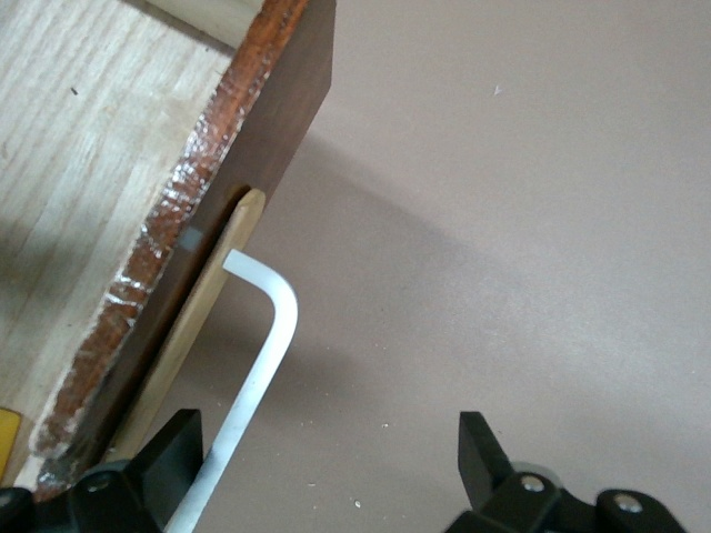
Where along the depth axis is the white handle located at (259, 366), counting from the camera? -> Approximately 13.3 centimeters.
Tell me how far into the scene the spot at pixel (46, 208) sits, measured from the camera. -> Approximately 21.8 centimeters.
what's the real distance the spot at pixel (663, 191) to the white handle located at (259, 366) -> Approximately 29.5 centimeters.
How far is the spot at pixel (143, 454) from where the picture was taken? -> Approximately 11.8 centimeters.
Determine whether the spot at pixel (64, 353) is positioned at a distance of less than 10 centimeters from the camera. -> No.
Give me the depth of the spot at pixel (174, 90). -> Approximately 21.7 centimeters.
